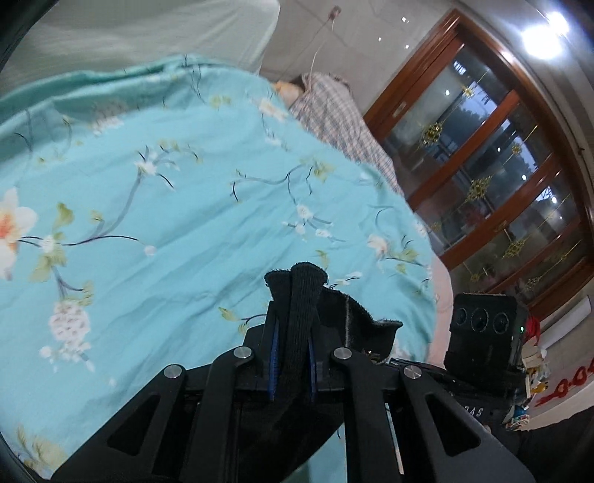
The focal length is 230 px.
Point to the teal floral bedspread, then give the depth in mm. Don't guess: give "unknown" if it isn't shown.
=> column 167, row 222, 203 mm
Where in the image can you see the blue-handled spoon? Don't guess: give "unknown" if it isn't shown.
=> unknown
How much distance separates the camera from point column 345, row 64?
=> 1109 mm.
